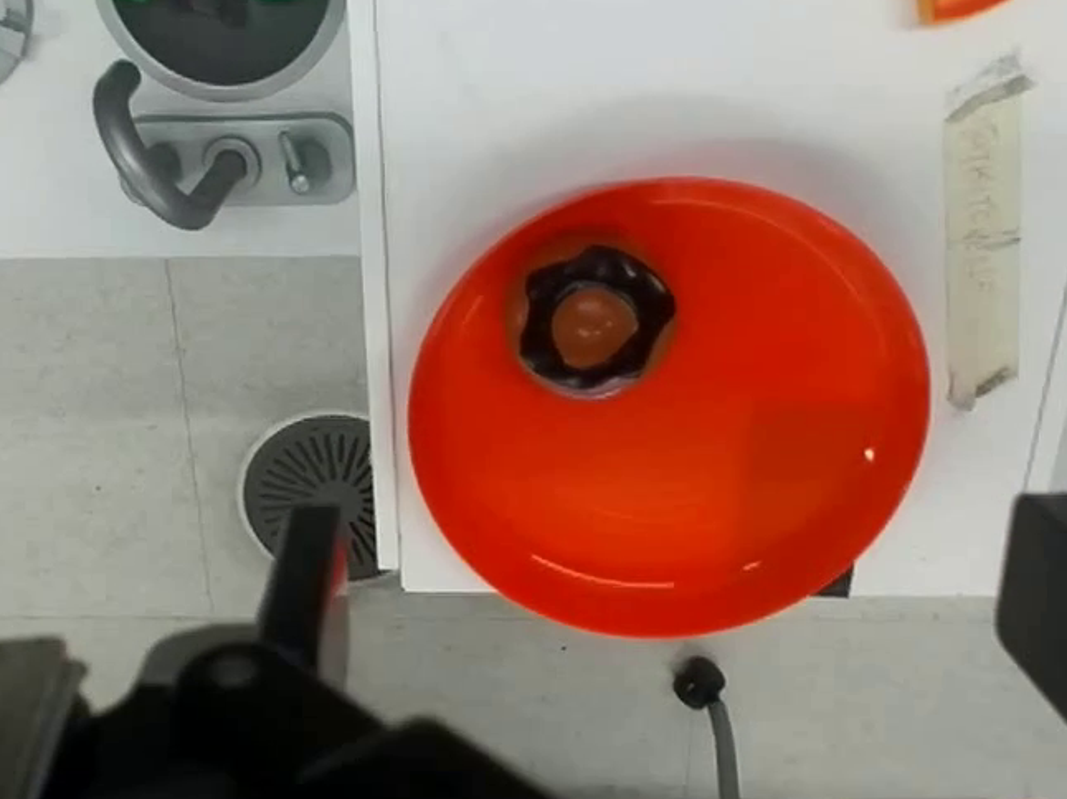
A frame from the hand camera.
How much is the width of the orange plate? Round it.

about 0.18 m

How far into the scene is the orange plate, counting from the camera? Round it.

about 0.46 m

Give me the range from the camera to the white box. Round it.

about 0.40 m

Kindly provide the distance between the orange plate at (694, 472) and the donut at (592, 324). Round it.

about 0.08 m

